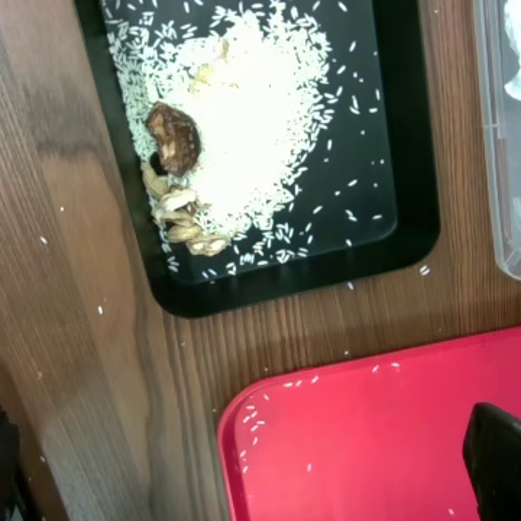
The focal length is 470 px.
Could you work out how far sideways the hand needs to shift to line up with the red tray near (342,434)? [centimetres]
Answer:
8.2 centimetres to the right or so.
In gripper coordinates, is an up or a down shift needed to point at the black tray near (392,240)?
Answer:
Shift down.
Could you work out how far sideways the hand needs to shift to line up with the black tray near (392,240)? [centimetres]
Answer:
11.0 centimetres to the right or so.
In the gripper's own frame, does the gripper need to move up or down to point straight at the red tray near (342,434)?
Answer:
It's down.
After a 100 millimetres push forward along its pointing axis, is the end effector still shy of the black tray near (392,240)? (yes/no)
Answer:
Yes.
